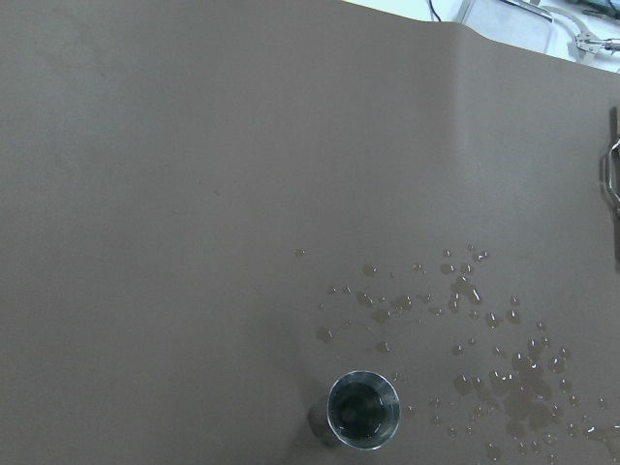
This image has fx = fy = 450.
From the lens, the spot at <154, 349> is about 0.396m away.
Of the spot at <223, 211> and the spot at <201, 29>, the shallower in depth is the spot at <223, 211>.
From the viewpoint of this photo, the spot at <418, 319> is 0.434m away.
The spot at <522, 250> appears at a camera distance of 0.479m.
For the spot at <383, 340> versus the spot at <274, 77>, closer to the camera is the spot at <383, 340>.
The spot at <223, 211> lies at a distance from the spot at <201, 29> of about 0.258m.
